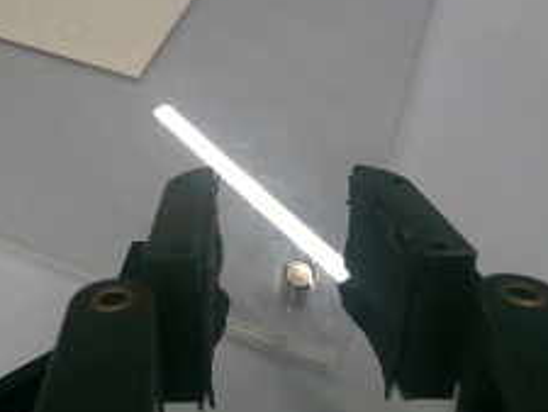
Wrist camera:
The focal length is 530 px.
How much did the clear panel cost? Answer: The photo can't tell me that.
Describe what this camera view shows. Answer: Two dark gripper fingers reach in from the bottom of the view, over a clear panel on a pale grey surface. Between and beyond them are a bright white strip running diagonally and a small round metal piece. Part of a cream-coloured flat item, like paper or card, shows at the upper left.
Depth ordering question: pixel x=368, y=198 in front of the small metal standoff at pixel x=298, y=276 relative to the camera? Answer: yes
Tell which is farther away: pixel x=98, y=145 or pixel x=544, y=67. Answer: It's pixel x=544, y=67.
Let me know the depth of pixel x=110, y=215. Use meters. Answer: 0.154 m, roughly.
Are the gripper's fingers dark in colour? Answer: Yes, both fingers are black or very dark.
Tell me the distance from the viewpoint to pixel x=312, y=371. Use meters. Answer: The depth is 0.136 m.
